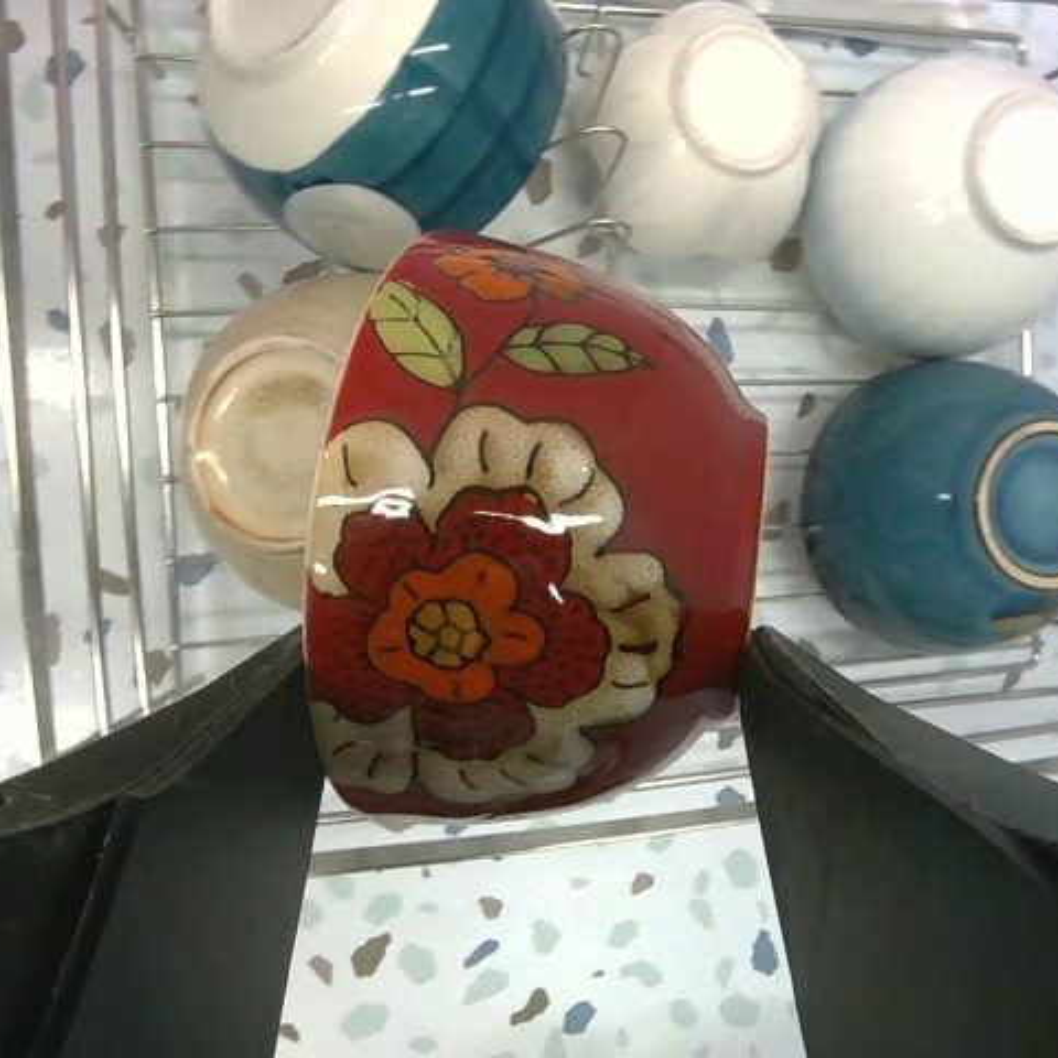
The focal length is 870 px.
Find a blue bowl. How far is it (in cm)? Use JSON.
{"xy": [959, 494], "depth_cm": 30.1}
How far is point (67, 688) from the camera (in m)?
0.33
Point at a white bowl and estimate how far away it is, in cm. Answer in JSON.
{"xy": [951, 219], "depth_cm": 30.6}
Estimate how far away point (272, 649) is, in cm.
13.2
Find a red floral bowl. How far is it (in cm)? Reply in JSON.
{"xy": [543, 468], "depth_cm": 12.4}
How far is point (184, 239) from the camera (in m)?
0.33
